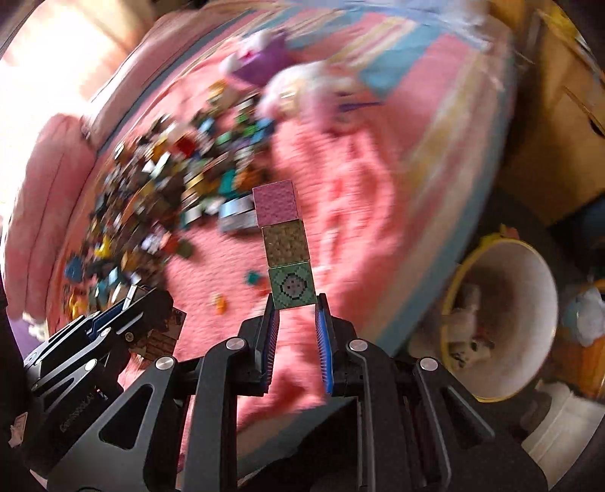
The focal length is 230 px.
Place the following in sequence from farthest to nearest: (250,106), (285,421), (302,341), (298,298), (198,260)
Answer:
(250,106), (198,260), (285,421), (302,341), (298,298)

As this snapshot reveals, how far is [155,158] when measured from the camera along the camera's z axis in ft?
1.210

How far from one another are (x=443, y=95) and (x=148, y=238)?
51.8 cm

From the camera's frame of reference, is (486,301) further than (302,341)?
Yes

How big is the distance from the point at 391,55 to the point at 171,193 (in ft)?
1.518

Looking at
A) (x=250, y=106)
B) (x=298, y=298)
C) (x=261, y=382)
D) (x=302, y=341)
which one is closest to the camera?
(x=261, y=382)

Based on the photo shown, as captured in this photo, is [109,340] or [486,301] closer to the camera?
[109,340]

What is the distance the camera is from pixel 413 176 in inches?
9.45

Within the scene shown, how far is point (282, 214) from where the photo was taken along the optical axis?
0.111 m

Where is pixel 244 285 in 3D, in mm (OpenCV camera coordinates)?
(-62, 46, 257)

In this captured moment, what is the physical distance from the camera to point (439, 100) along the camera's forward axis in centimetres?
25.3

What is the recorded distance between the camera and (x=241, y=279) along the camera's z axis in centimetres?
25.9

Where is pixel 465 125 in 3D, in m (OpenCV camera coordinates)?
(0.241, -0.173, 0.242)

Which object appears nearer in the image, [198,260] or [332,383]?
[332,383]

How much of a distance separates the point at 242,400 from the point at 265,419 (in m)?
0.038

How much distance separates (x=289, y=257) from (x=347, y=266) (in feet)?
0.312

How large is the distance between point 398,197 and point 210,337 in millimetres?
256

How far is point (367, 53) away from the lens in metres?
0.323

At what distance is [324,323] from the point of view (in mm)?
98

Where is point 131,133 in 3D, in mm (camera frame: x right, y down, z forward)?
(-481, -319, 489)

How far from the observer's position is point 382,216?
197mm

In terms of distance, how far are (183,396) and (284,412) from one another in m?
0.182

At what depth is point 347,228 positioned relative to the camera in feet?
0.712
